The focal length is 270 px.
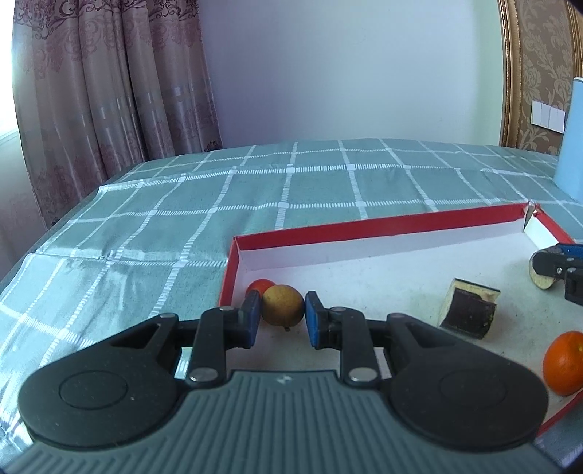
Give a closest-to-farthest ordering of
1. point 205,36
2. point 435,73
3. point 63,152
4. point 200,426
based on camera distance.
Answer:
point 200,426 < point 63,152 < point 435,73 < point 205,36

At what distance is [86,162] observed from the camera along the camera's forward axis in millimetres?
675

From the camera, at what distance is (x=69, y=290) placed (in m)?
0.228

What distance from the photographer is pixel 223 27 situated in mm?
939

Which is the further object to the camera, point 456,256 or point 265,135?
point 265,135

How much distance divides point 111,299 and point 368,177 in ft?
1.187

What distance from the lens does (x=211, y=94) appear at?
3.787 feet

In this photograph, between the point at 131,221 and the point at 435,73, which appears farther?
the point at 435,73

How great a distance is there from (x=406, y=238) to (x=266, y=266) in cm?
12.7

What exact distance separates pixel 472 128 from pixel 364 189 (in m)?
0.883

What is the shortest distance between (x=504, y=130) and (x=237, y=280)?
1.056 m

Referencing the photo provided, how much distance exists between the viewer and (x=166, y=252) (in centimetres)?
27.1

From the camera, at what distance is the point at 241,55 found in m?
1.007

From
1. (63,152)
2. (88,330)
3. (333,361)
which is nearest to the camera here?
(333,361)

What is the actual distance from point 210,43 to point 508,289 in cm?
134.7

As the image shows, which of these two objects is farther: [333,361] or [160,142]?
[160,142]

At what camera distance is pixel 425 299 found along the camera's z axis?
183 millimetres

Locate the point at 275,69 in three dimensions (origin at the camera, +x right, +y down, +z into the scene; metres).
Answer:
(-0.037, -0.683, 1.004)

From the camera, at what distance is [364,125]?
3.355ft

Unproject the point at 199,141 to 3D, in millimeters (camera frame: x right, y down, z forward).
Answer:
(-407, -432, 1218)

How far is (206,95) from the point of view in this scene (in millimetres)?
1147

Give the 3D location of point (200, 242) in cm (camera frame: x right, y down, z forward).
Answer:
(-9.0, 1.2, 28.1)

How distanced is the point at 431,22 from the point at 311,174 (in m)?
0.902
